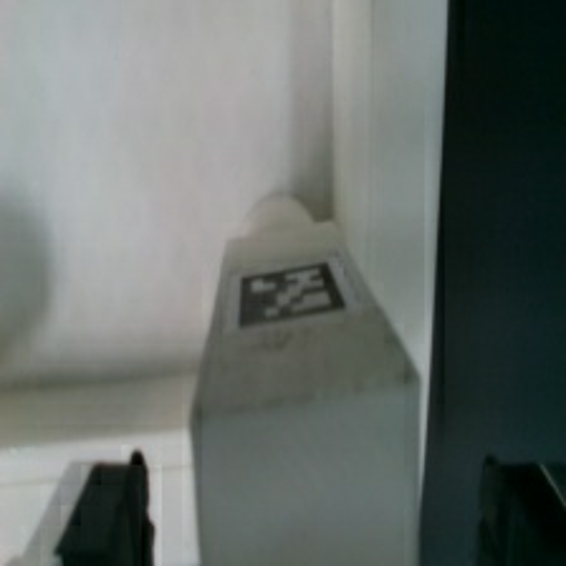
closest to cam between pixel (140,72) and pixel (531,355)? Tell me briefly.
Between pixel (140,72) and pixel (531,355), the one closer to the camera is pixel (140,72).

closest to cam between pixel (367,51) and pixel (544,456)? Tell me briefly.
Between pixel (367,51) and pixel (544,456), the one closer to the camera is pixel (367,51).

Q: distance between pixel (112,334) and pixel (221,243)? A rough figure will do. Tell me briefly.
As the crow flies, pixel (112,334) to pixel (221,243) is 4 centimeters.

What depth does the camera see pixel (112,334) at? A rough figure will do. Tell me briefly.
The camera sees pixel (112,334) at a depth of 15 centimeters.

